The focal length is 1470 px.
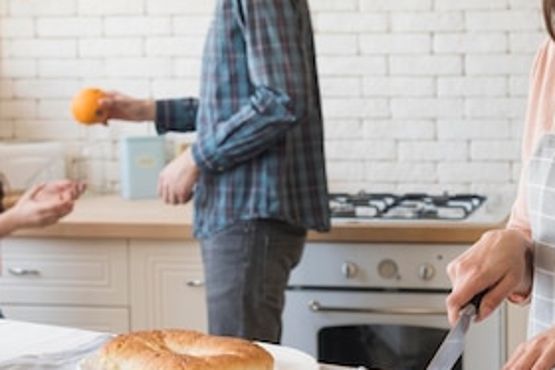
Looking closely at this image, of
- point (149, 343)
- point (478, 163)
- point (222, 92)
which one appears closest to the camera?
point (149, 343)

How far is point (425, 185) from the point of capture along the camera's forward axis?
4.67m

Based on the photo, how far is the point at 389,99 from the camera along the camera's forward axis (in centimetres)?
468

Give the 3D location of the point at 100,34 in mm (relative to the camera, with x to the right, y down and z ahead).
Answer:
(-588, -499, 4875)

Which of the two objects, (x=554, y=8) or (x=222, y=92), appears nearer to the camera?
(x=554, y=8)

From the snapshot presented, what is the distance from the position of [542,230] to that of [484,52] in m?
2.50

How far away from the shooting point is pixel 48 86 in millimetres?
4926

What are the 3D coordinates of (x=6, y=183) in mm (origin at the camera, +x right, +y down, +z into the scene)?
(-862, -7, 4703)

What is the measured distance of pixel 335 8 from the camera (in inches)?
184

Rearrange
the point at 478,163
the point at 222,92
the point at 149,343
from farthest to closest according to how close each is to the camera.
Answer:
1. the point at 478,163
2. the point at 222,92
3. the point at 149,343

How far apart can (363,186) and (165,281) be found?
825 millimetres

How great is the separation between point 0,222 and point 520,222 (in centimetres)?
173

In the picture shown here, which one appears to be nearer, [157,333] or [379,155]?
[157,333]

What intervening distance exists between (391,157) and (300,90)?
1163 millimetres

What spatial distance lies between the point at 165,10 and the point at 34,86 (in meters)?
0.52

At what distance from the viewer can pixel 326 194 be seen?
12.3 ft

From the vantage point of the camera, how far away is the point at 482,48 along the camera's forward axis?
4589 mm

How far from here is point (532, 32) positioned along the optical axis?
455cm

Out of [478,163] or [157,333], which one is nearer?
[157,333]

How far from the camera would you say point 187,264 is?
420 centimetres

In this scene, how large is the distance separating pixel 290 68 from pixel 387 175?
120cm

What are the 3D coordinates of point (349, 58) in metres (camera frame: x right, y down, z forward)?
(0.23, -0.41, 4.69)

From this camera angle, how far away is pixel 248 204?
143 inches
